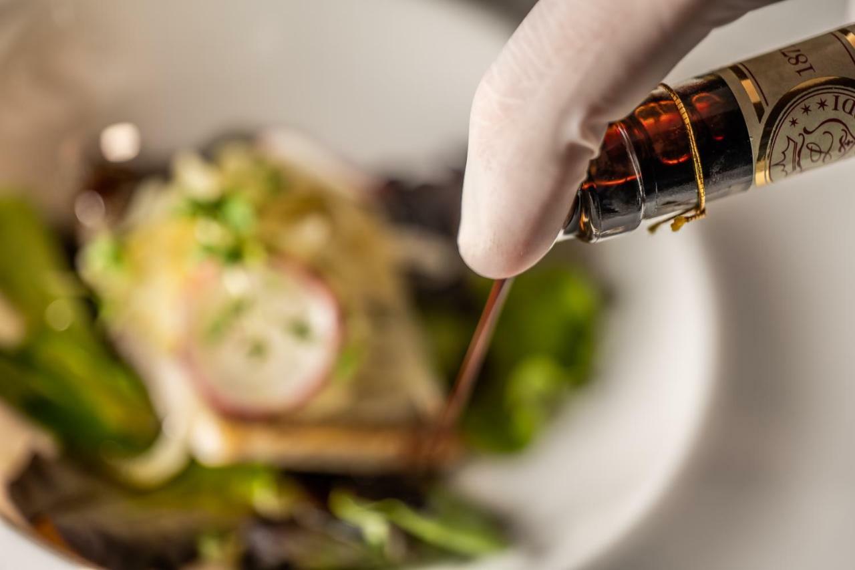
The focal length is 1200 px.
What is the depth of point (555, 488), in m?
0.243
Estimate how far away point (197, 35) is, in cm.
26.3
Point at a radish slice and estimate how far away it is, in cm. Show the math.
Location: (262, 339)
Endpoints: (202, 393), (321, 282)
Span in the image = sqrt((321 - 202)^2 + (393 - 282)^2) = 163 px
True span ≈ 3.3 cm
Depth = focal length * true span / span in the image = 1200 * 3.3 / 163 = 24.3 cm
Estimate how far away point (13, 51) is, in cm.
24.6
